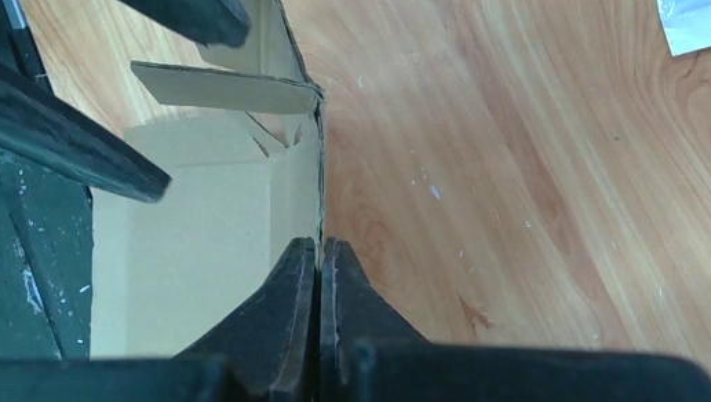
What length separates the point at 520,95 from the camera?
1.096 ft

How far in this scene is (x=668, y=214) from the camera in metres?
0.32

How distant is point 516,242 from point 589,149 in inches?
2.52

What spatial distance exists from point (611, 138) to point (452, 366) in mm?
322

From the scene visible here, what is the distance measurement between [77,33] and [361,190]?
22.8 centimetres

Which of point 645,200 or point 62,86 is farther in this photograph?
point 62,86

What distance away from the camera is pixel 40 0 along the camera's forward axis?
399 mm

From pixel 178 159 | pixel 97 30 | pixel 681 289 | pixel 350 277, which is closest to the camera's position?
pixel 350 277

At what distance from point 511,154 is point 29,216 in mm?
324

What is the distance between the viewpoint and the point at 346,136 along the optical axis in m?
0.36

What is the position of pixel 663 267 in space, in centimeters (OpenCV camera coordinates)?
(16.1, 3.5, 32.1)

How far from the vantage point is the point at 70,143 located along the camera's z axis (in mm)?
82

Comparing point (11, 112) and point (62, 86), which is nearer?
point (11, 112)

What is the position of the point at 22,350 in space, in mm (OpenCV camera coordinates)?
(-232, 105, 399)

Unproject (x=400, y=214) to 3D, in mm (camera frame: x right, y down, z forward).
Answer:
(26, 7, 349)

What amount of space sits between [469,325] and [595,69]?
0.16 m

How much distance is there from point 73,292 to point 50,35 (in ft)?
0.59

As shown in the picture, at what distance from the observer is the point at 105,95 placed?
389mm

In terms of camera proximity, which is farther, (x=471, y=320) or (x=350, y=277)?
(x=471, y=320)

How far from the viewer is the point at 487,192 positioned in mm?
339

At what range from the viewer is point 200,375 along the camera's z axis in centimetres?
3.4

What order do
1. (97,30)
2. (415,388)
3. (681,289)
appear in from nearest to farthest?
(415,388) < (681,289) < (97,30)

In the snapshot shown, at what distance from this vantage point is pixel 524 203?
335mm
